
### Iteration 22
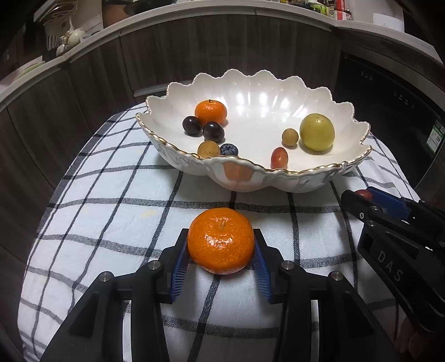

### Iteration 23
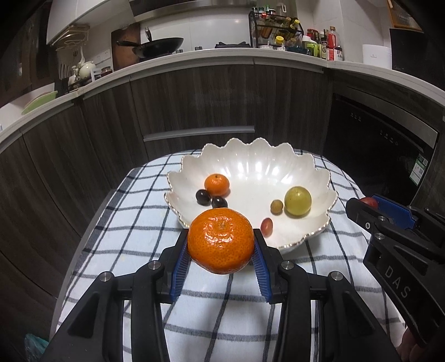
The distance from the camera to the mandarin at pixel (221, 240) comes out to 0.092 metres.
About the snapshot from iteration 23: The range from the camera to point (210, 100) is 0.712 metres.
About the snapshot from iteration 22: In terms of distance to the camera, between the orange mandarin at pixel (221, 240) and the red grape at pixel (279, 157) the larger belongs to the red grape.
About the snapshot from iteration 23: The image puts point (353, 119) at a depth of 0.505 metres.
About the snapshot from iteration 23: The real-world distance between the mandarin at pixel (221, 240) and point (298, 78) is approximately 0.845 metres.
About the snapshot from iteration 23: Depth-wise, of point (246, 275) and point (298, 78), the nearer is point (246, 275).
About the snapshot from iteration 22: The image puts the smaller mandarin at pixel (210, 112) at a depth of 0.217 metres.
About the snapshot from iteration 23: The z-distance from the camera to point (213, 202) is 0.287 metres.
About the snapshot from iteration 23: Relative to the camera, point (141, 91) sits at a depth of 0.662 metres.
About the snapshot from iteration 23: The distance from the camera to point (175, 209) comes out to 0.230 metres.
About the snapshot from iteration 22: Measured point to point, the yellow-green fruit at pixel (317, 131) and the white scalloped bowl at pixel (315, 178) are 0.105 metres apart.
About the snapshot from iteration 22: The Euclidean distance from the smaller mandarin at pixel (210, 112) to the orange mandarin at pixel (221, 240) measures 0.184 metres.
